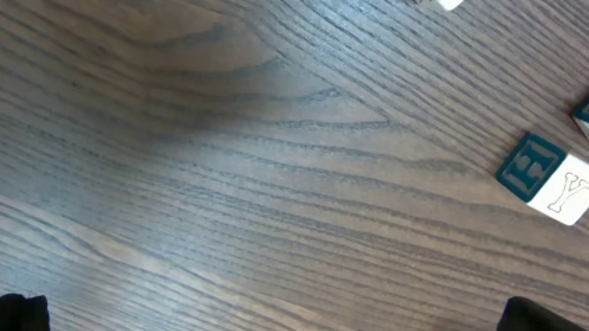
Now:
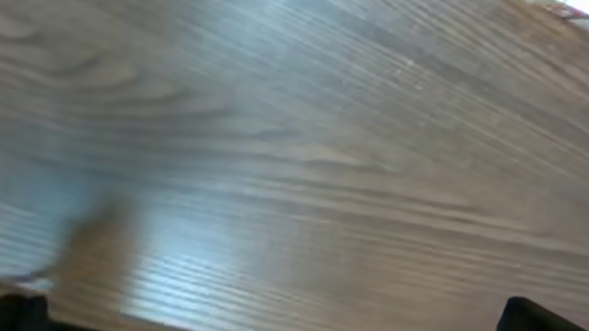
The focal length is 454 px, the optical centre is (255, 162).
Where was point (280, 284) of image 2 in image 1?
out of view
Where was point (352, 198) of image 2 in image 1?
out of view
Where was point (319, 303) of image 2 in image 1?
out of view
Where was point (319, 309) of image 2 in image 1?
out of view
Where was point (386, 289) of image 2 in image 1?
out of view
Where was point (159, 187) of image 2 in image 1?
out of view
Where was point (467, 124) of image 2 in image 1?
out of view
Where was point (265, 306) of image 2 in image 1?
out of view
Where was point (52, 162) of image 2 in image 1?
out of view
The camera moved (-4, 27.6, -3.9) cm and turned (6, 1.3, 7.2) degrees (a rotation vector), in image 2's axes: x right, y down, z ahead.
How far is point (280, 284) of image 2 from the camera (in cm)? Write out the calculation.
Same point in image 1: out of view, so can't triangulate
Depth by eye ≈ 36.7 cm
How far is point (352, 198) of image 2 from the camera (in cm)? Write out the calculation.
Same point in image 1: out of view, so can't triangulate
Depth by eye ≈ 35.5 cm
